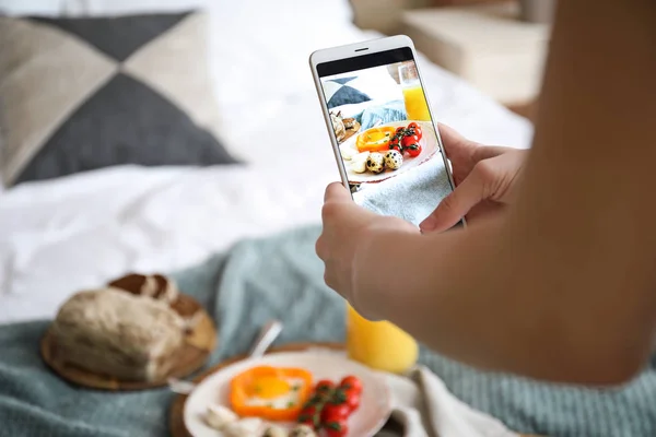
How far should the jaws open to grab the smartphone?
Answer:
approx. 8.3 cm
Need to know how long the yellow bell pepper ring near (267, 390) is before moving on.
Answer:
approx. 8.2 cm
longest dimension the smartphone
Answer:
approx. 15.3 cm
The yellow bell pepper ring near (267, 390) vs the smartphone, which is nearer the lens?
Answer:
the smartphone
